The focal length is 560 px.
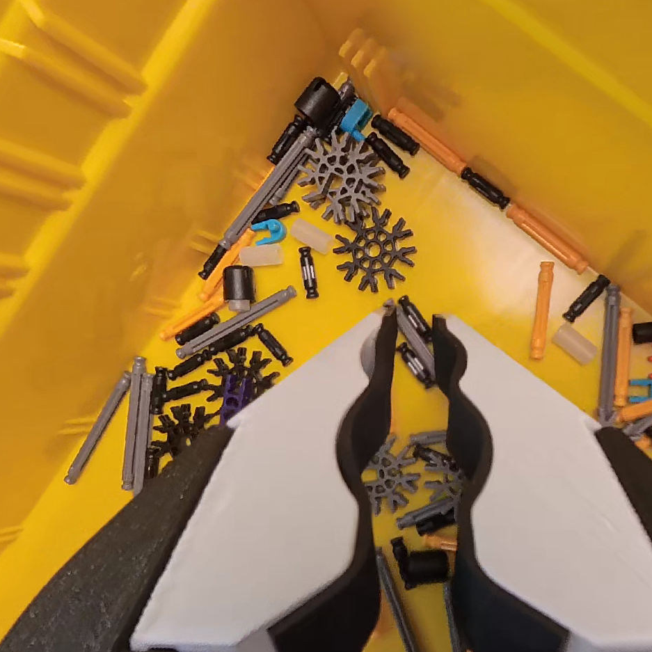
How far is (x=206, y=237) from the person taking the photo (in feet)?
0.550

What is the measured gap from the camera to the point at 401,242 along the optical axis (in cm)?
15.6

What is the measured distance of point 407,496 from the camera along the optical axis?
0.502 ft

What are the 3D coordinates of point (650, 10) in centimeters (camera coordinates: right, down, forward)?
(3.5, -3.3, 5.8)

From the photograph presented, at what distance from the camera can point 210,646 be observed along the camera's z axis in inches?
2.49

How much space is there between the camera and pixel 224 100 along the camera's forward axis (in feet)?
0.458

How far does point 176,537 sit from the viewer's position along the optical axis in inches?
3.10

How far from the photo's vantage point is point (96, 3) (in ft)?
0.356

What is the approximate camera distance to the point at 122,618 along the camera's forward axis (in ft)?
0.223

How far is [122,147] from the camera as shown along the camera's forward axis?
129 mm
